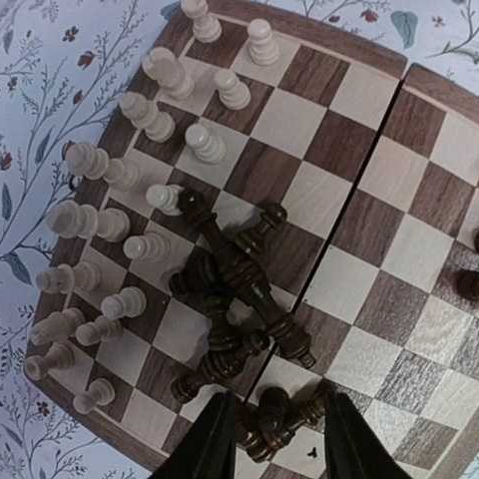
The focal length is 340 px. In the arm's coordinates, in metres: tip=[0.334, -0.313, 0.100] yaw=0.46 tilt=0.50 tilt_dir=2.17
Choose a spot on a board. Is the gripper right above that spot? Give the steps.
Board: pixel (385, 192)
Spot straight below the gripper: (290, 354)
Offset right in the picture ≈ 0.046 m
Offset up in the picture ≈ 0.075 m
Picture right, in the arm's axes = (cos(yaw), sin(yaw)) = (cos(0.46), sin(0.46)) = (0.896, 0.444)
Picture up, in the arm's axes = (-sin(yaw), cos(yaw)) = (-0.444, 0.896)
Move = offset right × picture right + offset up × picture up = 0.046 × (0.896, 0.444) + 0.075 × (-0.444, 0.896) = (0.008, 0.088) m
Goal = tip + move = (0.334, -0.313) + (0.008, 0.088) = (0.342, -0.225) m
Distance to move = √(0.008² + 0.088²) = 0.088 m
Lined up (within 0.02 m)? 0.088 ≥ 0.02, so no
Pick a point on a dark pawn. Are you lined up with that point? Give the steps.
Dark pawn: pixel (474, 286)
Spot straight below the gripper: (290, 354)
Offset right in the picture ≈ 0.088 m
Offset up in the picture ≈ 0.028 m
Picture right, in the arm's axes = (cos(yaw), sin(yaw)) = (cos(0.46), sin(0.46)) = (0.896, 0.444)
Picture up, in the arm's axes = (-sin(yaw), cos(yaw)) = (-0.444, 0.896)
Move = offset right × picture right + offset up × picture up = 0.088 × (0.896, 0.444) + 0.028 × (-0.444, 0.896) = (0.066, 0.064) m
Goal = tip + move = (0.334, -0.313) + (0.066, 0.064) = (0.400, -0.249) m
Distance to move = √(0.066² + 0.064²) = 0.092 m
Lined up (within 0.02 m)? 0.092 ≥ 0.02, so no
